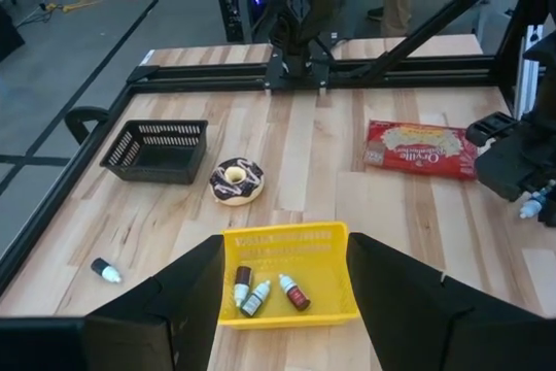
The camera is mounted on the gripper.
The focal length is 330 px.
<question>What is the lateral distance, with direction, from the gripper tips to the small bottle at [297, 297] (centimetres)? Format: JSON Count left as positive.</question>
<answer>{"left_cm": -3.2}</answer>
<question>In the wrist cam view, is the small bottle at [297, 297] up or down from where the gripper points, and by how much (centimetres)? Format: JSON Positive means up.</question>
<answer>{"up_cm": -19.4}</answer>
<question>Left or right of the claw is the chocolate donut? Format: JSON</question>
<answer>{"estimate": "left"}</answer>
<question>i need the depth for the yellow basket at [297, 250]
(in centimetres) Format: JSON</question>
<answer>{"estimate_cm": 43.1}</answer>
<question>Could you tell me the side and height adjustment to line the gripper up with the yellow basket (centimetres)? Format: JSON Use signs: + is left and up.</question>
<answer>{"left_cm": -3.7, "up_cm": -16.7}</answer>
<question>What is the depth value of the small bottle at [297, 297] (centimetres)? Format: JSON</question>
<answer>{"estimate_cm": 38.5}</answer>
